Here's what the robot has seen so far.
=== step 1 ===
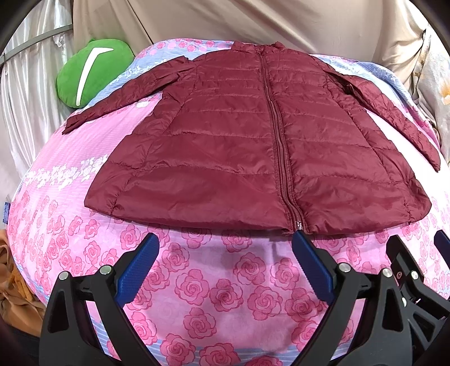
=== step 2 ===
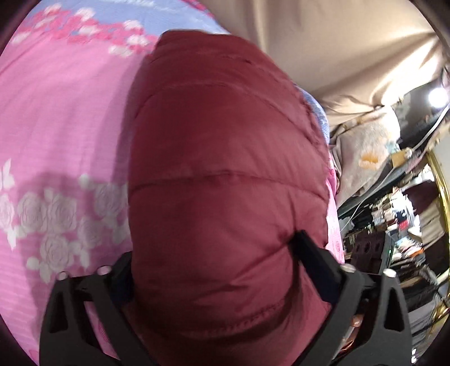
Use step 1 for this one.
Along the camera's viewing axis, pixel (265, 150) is 207 millimetres out.
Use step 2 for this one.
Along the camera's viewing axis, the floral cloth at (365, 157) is 608 millimetres out.
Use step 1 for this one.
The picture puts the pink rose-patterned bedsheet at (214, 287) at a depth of 138 millimetres.
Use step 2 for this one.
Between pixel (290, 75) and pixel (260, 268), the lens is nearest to pixel (260, 268).
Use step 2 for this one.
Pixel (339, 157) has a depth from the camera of 688 millimetres.
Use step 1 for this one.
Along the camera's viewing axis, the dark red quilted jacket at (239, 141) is 221 millimetres out.
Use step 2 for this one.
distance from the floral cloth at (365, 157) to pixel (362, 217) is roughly 4302 millimetres
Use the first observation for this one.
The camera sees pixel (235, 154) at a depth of 204 millimetres.
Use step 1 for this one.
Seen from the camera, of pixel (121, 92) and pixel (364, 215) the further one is pixel (121, 92).
